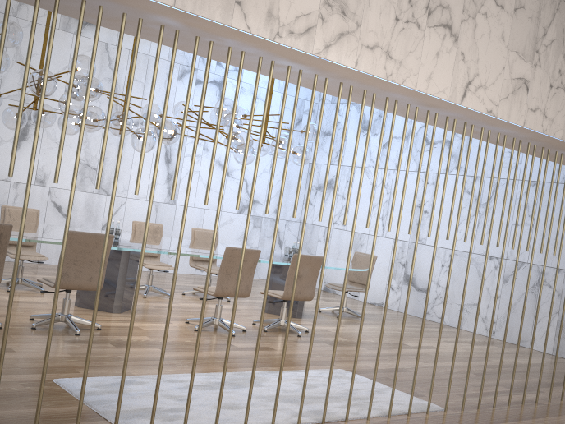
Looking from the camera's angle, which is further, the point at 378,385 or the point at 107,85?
the point at 107,85

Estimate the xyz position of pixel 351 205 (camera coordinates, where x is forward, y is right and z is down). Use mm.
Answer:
(14085, 1328, -135)

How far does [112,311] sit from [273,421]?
155 inches

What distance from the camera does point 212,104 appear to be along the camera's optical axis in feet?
44.4

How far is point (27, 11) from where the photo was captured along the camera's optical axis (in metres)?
11.3

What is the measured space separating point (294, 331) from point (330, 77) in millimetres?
4388

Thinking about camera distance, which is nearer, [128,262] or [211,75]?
[128,262]

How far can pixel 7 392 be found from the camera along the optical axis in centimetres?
496

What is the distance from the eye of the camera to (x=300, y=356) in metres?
7.67

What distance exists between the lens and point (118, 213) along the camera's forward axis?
1259 centimetres

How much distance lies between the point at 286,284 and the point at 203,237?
107 inches

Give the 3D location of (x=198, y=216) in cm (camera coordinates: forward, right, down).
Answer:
(1360, -157, 8)

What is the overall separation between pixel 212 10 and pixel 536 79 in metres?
3.25

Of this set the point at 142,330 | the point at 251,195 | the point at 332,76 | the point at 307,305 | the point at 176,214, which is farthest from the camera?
the point at 176,214

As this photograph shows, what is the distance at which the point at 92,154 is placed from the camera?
12176 millimetres

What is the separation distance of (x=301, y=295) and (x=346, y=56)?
183 inches

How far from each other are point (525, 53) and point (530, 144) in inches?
52.6

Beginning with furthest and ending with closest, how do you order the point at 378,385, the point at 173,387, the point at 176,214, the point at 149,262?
1. the point at 176,214
2. the point at 149,262
3. the point at 378,385
4. the point at 173,387

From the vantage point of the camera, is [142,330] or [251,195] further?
[142,330]

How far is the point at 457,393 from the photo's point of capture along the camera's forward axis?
706 cm

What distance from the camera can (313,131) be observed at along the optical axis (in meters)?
9.99

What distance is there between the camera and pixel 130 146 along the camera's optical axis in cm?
1259

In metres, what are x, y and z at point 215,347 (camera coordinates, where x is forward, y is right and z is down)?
(7.43, -0.68, 1.38)
